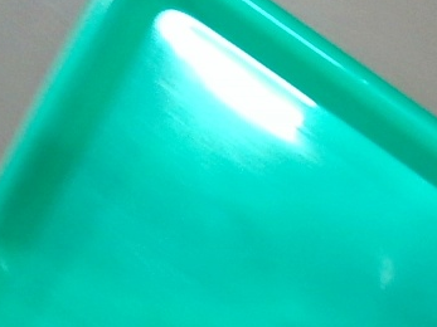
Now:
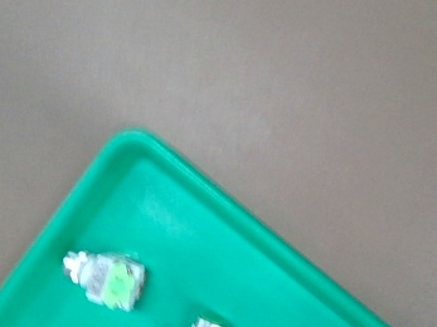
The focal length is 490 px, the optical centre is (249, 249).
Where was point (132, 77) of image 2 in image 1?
out of view
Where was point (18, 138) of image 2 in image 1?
out of view
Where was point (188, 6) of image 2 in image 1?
out of view
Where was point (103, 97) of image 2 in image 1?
out of view
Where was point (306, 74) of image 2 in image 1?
out of view
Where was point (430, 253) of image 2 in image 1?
out of view
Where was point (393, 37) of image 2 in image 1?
out of view
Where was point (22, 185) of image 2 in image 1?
out of view
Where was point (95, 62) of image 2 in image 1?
out of view
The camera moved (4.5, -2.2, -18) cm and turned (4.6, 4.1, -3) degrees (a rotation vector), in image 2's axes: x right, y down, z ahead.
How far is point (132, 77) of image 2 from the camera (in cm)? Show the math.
In image 1: out of view, so can't triangulate
Depth by eye ≈ 41.1 cm
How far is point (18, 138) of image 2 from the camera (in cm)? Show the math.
In image 1: out of view, so can't triangulate
Depth by eye ≈ 42.6 cm
